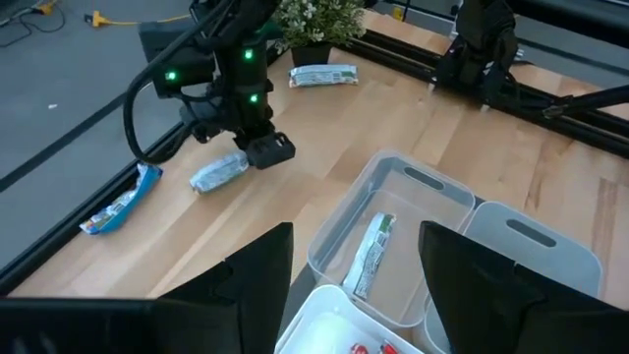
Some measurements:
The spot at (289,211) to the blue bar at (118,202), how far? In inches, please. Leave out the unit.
9.6

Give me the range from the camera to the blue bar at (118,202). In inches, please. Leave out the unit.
17.8

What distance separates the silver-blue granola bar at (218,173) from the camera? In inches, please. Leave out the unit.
19.3

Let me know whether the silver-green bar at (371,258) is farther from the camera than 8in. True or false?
True

